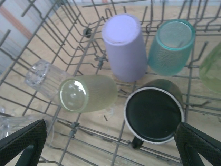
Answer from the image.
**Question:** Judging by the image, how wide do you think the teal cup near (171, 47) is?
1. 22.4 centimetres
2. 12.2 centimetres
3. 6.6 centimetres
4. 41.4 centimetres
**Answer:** 3

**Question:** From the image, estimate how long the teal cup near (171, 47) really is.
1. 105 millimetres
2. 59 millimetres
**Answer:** 1

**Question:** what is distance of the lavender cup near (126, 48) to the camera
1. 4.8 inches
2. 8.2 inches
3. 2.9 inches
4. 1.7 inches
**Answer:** 2

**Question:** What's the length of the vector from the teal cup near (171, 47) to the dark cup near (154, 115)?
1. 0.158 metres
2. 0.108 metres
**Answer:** 2

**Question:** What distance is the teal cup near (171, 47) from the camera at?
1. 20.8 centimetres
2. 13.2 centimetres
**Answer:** 1

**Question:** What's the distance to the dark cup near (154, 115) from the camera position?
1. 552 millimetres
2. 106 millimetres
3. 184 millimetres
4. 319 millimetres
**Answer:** 3

